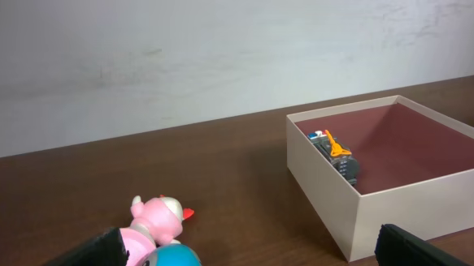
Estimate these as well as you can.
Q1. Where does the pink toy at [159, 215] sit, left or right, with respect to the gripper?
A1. Left.

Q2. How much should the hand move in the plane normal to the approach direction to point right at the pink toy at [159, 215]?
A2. 108 millimetres to the left and 133 millimetres down.

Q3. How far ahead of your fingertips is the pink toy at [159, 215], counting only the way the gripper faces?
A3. About 167 millimetres.

